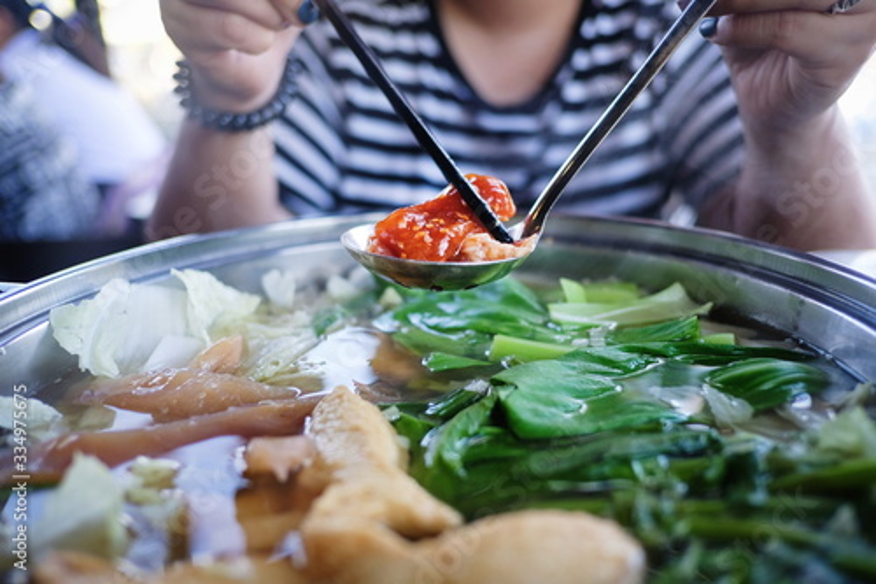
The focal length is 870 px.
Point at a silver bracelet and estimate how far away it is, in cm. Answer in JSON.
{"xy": [235, 118], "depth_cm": 50.9}
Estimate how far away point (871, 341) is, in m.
0.339
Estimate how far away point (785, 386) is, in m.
0.334
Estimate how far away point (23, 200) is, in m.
0.656
